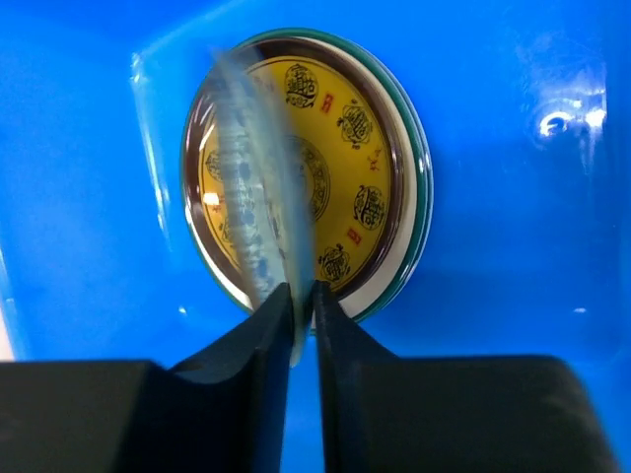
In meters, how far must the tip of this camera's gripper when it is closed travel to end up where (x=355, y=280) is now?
0.067

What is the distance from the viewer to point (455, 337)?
0.221m

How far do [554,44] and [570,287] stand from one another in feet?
0.367

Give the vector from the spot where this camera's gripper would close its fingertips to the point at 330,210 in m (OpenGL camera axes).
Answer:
(0.012, 0.035, -0.063)

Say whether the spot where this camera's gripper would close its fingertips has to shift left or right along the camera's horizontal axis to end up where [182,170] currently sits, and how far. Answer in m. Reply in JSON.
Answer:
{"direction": "left", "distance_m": 0.086}

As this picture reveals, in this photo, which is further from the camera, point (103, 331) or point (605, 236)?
point (103, 331)

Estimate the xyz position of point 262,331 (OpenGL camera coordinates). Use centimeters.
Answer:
(-1.5, -2.6, -10.9)

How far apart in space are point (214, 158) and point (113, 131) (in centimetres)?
12.9

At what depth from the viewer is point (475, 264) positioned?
208mm

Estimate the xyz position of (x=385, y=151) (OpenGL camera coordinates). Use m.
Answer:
(0.032, 0.042, -0.187)

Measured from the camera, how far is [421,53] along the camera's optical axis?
0.203 metres

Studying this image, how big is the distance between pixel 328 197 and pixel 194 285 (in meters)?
0.182

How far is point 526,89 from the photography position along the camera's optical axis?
18.1 centimetres

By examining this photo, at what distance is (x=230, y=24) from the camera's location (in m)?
0.266

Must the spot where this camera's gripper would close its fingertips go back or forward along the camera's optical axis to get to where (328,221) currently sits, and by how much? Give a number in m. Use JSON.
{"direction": "forward", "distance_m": 0.065}

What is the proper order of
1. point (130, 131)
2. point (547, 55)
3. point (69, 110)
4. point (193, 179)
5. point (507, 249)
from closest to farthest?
point (547, 55) → point (507, 249) → point (193, 179) → point (69, 110) → point (130, 131)

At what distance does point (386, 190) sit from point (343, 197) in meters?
0.026

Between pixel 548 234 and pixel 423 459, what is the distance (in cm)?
18.6

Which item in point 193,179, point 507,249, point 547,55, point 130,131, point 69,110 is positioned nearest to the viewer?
point 547,55

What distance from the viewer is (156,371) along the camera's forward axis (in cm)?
4.3

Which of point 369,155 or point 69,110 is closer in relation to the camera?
point 369,155

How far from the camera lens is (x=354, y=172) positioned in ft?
0.654

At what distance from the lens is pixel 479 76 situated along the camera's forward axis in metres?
0.191

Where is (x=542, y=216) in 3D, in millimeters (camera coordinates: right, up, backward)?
(109, 11, -187)

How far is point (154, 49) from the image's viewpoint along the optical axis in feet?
1.014

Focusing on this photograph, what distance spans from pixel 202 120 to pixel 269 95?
2.03 inches
